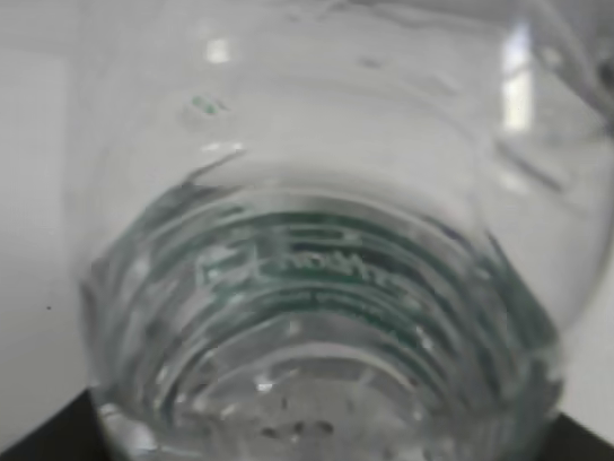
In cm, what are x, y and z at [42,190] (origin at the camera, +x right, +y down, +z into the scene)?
(-11.6, -1.8, 24.0)

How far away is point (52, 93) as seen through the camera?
0.324 metres

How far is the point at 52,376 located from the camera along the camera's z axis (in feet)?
0.540

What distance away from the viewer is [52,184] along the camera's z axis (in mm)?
246

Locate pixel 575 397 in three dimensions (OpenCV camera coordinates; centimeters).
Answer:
(8.6, 5.3, 18.6)

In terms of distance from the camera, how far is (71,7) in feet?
1.565

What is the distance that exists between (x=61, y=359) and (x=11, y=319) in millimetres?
24

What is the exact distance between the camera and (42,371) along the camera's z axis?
165 mm

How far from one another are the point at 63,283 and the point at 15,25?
30.8 cm

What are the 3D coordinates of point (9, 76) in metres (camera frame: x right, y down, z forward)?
(-0.183, -0.095, 0.335)

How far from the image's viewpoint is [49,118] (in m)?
0.298

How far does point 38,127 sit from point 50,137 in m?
0.013

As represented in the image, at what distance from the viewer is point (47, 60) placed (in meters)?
0.365

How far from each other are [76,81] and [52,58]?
0.151 feet

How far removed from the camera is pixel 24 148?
267 mm

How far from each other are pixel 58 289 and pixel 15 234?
0.037 m

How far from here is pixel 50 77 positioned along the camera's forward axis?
13.48 inches
